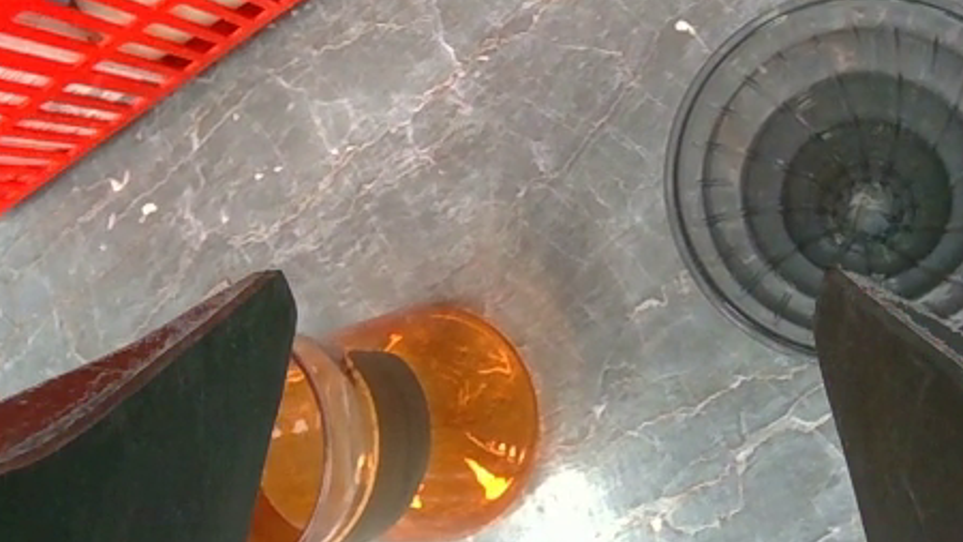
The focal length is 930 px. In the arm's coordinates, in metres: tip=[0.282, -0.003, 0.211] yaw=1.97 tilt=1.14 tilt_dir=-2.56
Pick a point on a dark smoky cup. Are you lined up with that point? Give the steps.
Dark smoky cup: pixel (869, 166)
Spot straight below the gripper: (756, 343)
Offset right in the picture ~ 0.044 m
Offset up in the picture ~ 0.058 m
Picture right, in the arm's axes = (cos(yaw), sin(yaw)) = (cos(1.97), sin(1.97)) = (-0.389, 0.921)
Picture up, in the arm's axes = (-sin(yaw), cos(yaw)) = (-0.921, -0.389)
Move = offset right * picture right + offset up * picture up = 0.044 * (-0.389, 0.921) + 0.058 * (-0.921, -0.389) = (-0.071, 0.018) m
New position = tip + move = (0.282, -0.003) + (-0.071, 0.018) = (0.211, 0.015) m
Distance to move = sqrt((-0.071)**2 + 0.018**2) = 0.073 m
Lined up (within 0.02 m)? 0.073 >= 0.02, so no
